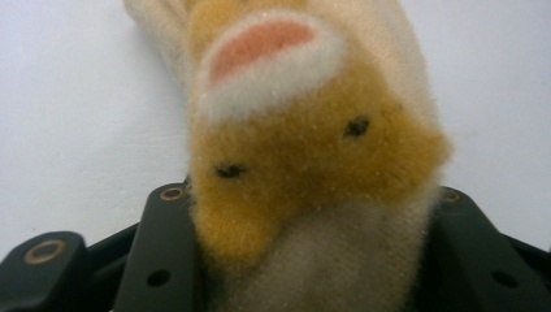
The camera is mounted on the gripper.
the point at (102, 20) camera distance ... 127 millimeters
the point at (20, 120) depth estimate ... 115 millimeters
Distance (the point at (68, 48), the point at (413, 213)) ... 149 millimeters
